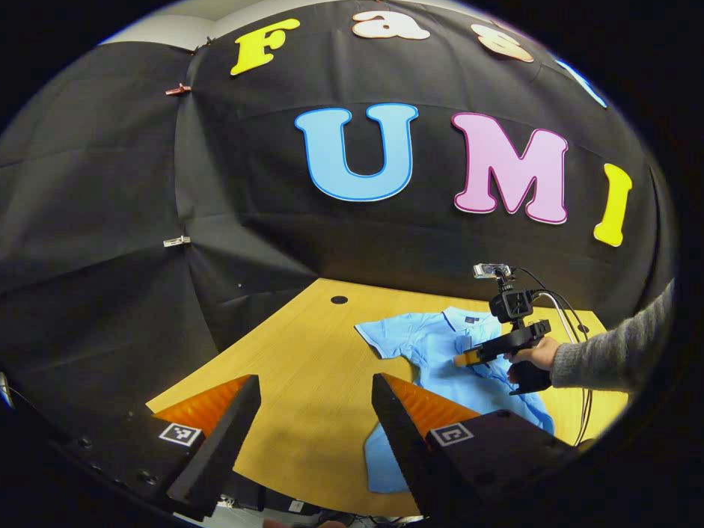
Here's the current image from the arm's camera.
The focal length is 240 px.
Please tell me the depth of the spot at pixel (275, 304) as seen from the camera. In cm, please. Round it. Around 91 cm.
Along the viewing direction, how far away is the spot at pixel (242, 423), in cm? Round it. Depth: 9 cm.
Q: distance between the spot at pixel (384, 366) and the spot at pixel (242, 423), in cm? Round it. It comes to 41 cm.
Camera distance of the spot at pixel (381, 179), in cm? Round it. The camera is 61 cm from the spot at pixel (381, 179).
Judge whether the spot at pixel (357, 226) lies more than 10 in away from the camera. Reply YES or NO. YES.
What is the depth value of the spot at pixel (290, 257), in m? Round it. 0.86 m or so.
